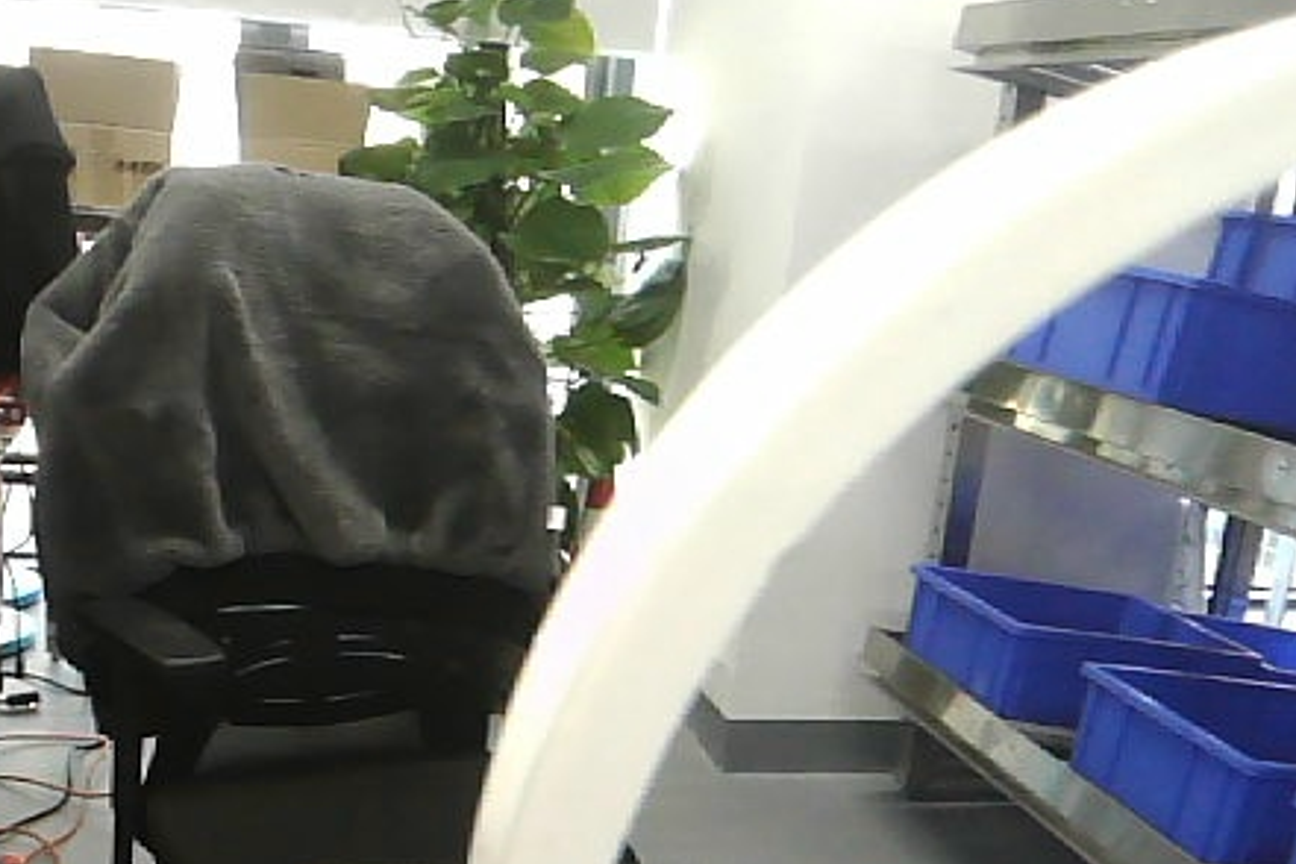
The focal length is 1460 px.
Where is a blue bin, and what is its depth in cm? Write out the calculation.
Position in the image: (1185, 342)
Edge pixels: (1193, 412), (1225, 287)
Span in pixels = √((1225 - 1193)² + (412 - 287)²) = 129 px
Actual span ≈ 16.0 cm
Distance = focal length × actual span / span in pixels = 1460 × 16.0 / 129 = 181.1 cm
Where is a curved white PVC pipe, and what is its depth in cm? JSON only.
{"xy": [1100, 177], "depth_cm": 7.9}
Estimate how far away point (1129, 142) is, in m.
0.079
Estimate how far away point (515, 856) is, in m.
0.084
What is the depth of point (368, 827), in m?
1.615
